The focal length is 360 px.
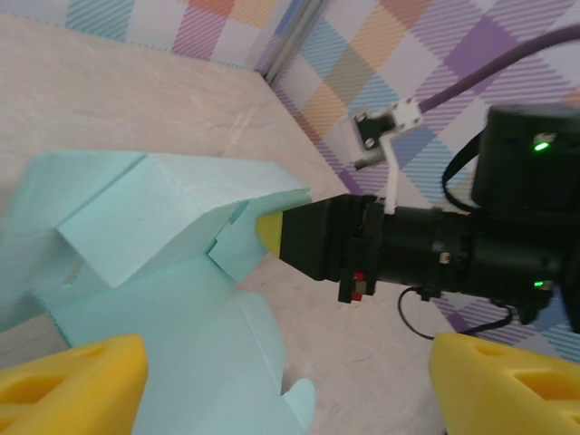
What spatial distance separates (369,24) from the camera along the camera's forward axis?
0.683 m

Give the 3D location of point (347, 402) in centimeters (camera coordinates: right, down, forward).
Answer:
(6.5, 19.2, 36.9)

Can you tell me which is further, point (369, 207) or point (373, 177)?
point (373, 177)

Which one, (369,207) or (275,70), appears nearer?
(369,207)

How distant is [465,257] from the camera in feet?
0.731

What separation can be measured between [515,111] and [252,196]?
15.1 centimetres

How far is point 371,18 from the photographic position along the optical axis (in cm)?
67.9

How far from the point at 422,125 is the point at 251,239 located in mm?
480

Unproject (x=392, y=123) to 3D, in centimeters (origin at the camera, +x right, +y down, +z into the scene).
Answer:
(7.0, -6.2, 23.0)

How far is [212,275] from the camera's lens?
29.4 cm

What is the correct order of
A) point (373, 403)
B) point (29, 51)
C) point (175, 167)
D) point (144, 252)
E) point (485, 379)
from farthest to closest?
point (29, 51) → point (373, 403) → point (175, 167) → point (144, 252) → point (485, 379)

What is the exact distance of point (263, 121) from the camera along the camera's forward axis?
0.654m

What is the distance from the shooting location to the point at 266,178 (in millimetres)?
222

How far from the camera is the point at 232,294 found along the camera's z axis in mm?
300

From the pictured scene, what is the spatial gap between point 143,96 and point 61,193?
1.419 ft

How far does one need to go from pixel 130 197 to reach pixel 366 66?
26.23 inches

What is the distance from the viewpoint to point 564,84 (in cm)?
50.4
